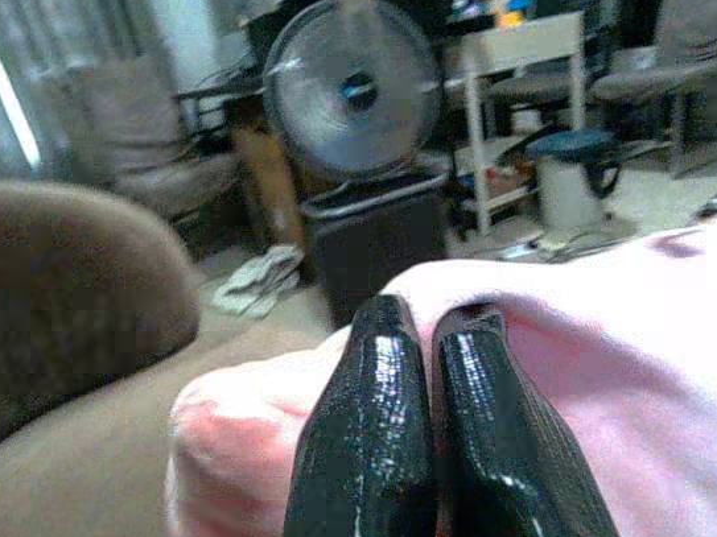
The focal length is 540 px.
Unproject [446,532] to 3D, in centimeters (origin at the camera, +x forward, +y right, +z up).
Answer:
(6.8, 1.1, -3.4)

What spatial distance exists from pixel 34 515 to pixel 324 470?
1.840 feet

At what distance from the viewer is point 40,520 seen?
1.600ft

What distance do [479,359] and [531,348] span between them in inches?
1.43

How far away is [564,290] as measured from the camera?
105 mm

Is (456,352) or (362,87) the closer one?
(456,352)

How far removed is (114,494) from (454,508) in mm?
510

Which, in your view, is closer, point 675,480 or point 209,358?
point 675,480

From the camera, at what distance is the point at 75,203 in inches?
28.77

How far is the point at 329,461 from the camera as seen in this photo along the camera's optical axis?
61 millimetres

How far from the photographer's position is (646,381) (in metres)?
0.103

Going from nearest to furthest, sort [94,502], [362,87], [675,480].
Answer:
1. [675,480]
2. [94,502]
3. [362,87]

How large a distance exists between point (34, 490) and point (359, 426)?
0.603 m

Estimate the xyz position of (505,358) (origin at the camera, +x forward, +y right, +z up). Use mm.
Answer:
(73, 20, -12)

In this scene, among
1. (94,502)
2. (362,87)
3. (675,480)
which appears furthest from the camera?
(362,87)

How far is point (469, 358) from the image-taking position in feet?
0.238

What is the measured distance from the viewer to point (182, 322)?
80.3 cm

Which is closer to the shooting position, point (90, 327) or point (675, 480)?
point (675, 480)

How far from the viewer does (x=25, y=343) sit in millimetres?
673

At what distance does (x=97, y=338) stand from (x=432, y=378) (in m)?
0.741

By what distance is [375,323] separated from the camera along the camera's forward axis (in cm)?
7.9

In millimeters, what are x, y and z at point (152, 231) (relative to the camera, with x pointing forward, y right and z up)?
(779, -295, 53)

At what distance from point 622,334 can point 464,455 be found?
59 millimetres
